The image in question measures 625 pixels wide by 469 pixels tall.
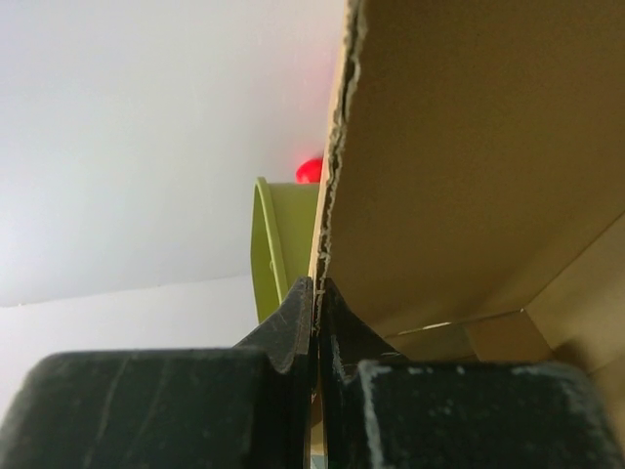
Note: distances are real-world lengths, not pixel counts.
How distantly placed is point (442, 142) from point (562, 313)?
187 mm

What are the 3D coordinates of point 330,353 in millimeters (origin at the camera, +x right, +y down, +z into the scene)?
(2, 25, 84)

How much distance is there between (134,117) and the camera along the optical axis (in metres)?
0.571

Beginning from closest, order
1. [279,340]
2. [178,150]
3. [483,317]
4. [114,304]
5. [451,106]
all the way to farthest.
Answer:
[279,340] < [451,106] < [483,317] < [178,150] < [114,304]

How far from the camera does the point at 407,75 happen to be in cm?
12.0

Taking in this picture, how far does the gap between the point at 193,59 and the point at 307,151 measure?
25.6cm

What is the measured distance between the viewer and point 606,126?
0.515ft

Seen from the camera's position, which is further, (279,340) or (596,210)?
(596,210)

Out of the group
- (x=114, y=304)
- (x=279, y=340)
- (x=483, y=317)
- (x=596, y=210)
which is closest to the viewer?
(x=279, y=340)

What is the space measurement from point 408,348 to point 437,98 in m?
0.180

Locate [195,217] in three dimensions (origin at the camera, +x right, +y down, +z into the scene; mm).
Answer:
(-254, -47, 782)

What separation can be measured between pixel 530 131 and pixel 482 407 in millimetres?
146

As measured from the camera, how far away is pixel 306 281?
0.139 m

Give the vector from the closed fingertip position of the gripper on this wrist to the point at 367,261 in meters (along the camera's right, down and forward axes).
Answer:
(0.024, -0.008, 0.033)

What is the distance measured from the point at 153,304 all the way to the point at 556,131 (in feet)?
3.101

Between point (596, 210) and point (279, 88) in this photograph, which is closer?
point (596, 210)

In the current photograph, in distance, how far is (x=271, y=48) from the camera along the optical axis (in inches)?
21.14

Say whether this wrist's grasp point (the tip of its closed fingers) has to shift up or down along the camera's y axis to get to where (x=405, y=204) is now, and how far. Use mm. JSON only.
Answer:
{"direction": "up", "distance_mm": 33}

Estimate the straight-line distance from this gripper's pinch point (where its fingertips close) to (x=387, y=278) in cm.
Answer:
6.3

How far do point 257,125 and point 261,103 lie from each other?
0.044 meters

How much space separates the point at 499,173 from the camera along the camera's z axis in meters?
0.163

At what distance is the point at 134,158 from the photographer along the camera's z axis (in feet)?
2.064

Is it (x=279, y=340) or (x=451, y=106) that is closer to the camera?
(x=279, y=340)

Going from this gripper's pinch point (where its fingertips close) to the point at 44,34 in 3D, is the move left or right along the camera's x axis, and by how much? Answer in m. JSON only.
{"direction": "left", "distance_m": 0.329}

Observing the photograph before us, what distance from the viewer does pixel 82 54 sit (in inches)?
18.97

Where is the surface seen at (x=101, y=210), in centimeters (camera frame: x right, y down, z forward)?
(-40.4, -5.5, 70.2)

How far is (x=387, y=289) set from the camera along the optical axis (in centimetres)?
20.8
